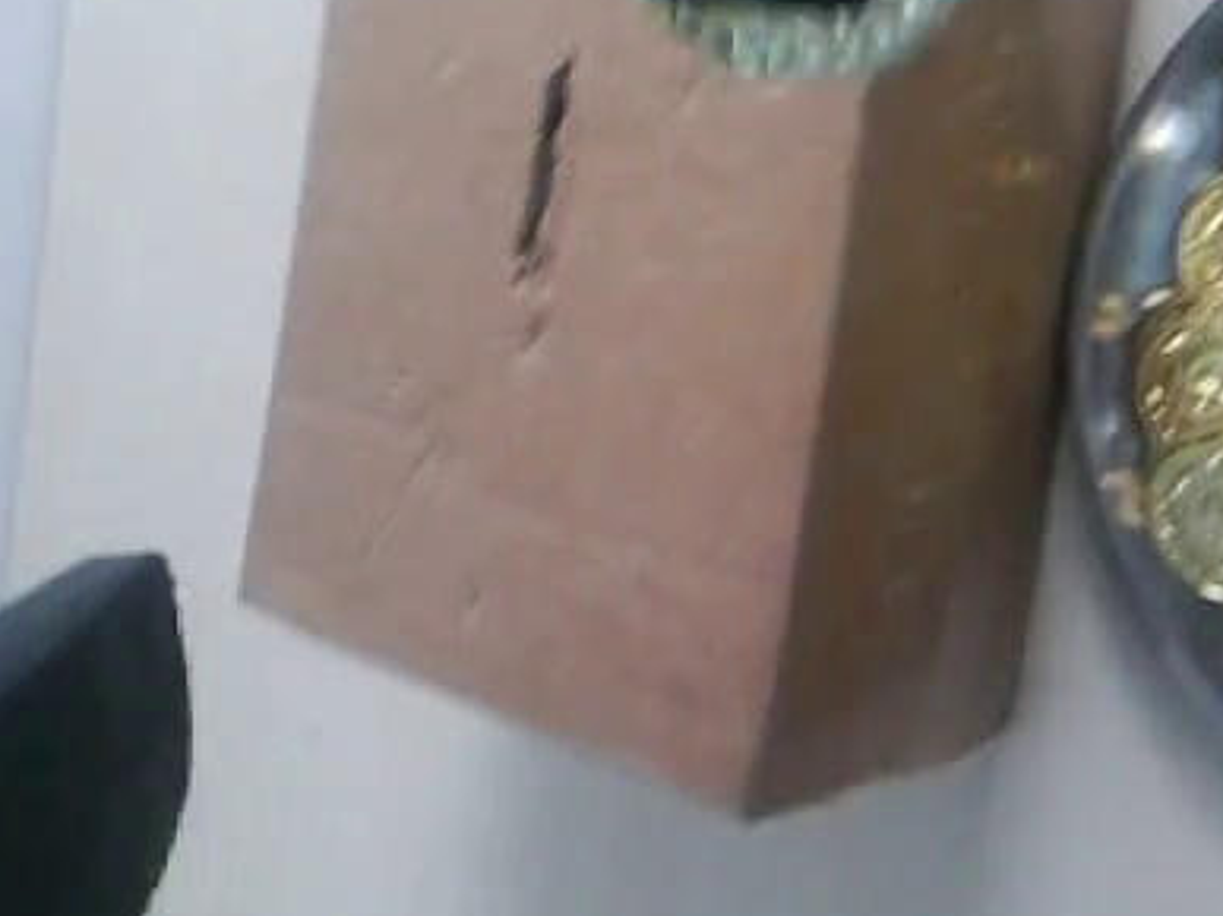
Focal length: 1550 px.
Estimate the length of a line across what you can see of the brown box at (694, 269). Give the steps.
True span ≈ 15.9 cm
Opposite edges: (303, 208), (1056, 326)
Apparent span = √((1056 − 303)² + (326 − 208)²) = 762 px
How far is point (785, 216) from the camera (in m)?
0.263
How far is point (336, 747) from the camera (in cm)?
45.7
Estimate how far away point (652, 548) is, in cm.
27.2
